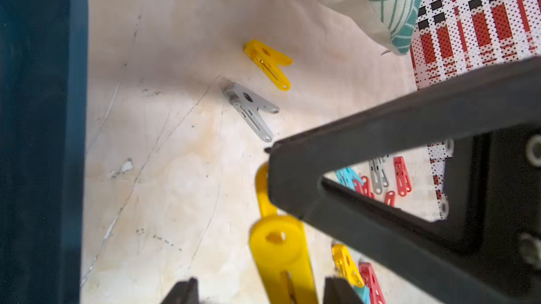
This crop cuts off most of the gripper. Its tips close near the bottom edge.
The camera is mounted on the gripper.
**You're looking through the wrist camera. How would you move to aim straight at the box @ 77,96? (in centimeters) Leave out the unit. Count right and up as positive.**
[-5.7, 5.4]

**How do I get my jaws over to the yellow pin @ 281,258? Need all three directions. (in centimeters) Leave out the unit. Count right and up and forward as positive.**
[0.6, 2.0, -0.4]

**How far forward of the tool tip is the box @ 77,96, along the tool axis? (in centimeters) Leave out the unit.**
2.5

